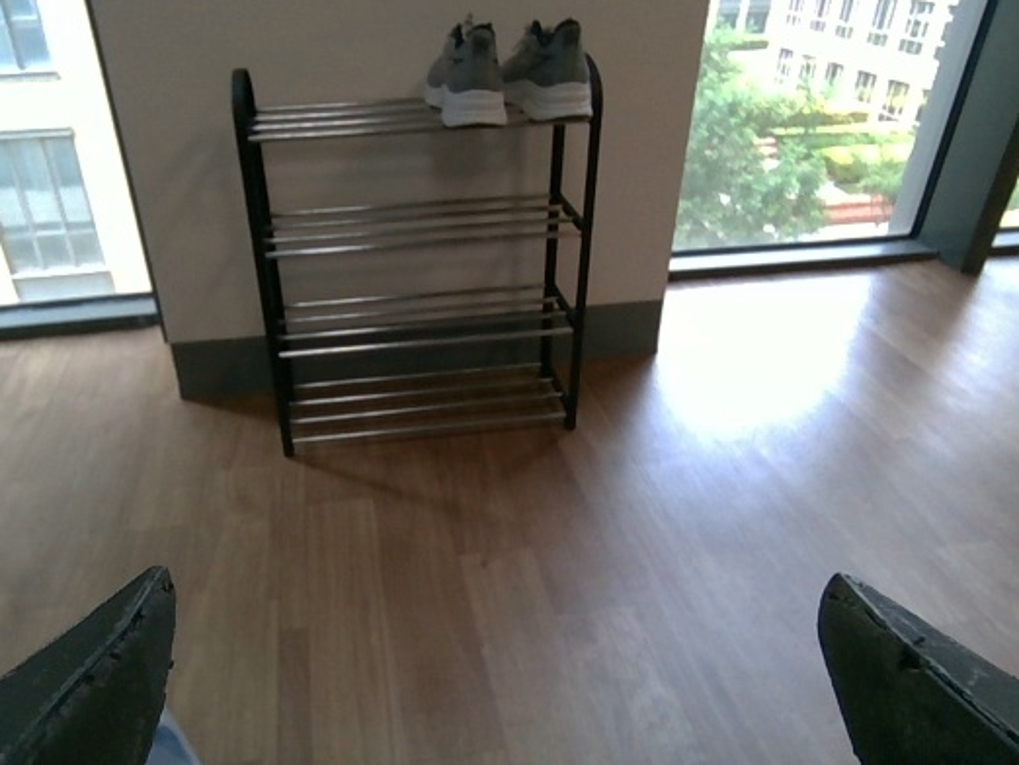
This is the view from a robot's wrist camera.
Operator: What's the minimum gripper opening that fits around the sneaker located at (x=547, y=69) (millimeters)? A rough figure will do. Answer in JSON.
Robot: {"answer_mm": 101}
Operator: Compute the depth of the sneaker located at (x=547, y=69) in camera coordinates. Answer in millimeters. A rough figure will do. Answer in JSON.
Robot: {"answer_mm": 895}
